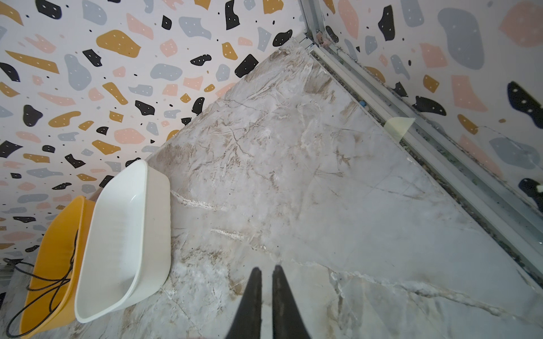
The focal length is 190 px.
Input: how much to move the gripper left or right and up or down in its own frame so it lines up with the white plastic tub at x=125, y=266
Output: left: 11.0 inches, down: 9.8 inches
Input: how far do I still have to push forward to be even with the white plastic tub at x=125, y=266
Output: about 7.8 inches
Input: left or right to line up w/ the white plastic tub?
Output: left
